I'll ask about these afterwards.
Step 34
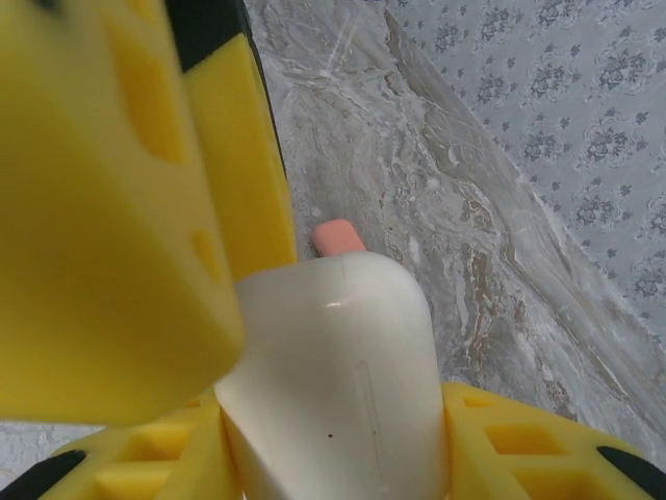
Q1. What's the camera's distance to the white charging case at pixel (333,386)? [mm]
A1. 69 mm.

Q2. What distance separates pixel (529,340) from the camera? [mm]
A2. 435 mm.

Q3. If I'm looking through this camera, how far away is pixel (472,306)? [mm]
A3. 431 mm.

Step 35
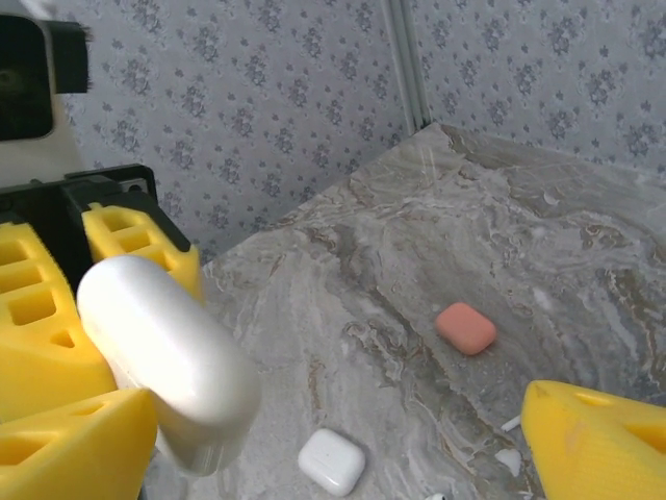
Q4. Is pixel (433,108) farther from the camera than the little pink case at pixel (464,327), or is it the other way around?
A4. Pixel (433,108).

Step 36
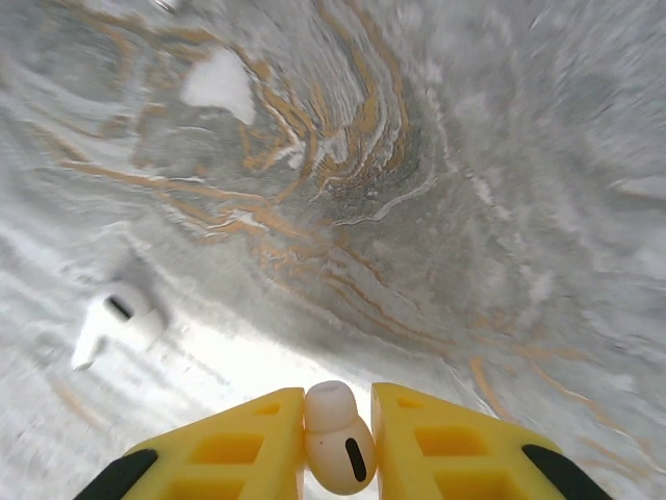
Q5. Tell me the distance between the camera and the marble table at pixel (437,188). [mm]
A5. 111 mm.

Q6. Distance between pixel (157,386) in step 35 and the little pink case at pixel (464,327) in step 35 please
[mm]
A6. 377 mm.

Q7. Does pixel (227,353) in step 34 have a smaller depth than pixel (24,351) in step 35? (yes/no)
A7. Yes.

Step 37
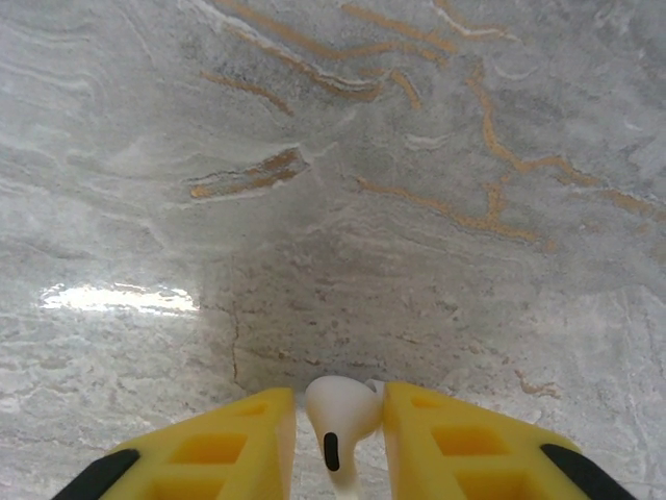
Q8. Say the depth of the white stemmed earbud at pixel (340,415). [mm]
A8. 90 mm.

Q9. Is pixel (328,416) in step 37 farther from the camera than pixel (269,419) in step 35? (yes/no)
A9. No.

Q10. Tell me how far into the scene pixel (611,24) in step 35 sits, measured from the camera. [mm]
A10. 493 mm.

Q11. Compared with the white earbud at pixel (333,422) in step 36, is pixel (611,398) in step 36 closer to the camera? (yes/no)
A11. No.

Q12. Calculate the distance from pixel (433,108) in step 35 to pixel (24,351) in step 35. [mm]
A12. 864 mm.

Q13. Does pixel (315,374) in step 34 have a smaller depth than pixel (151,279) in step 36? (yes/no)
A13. Yes.

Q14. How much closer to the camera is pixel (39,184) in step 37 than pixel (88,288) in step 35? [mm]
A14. 22 mm.

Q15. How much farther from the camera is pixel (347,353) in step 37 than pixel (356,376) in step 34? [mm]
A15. 29 mm.

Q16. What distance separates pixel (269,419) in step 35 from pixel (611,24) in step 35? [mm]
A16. 616 mm.

